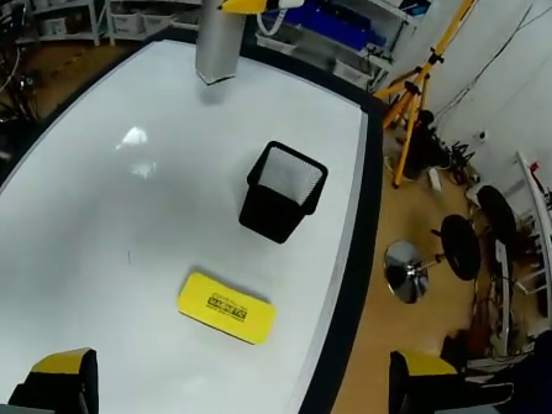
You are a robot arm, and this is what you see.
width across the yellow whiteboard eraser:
48 mm.
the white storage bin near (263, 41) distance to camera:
1436 mm.
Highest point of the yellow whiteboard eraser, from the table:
29 mm.
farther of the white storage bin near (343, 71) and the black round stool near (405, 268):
The white storage bin.
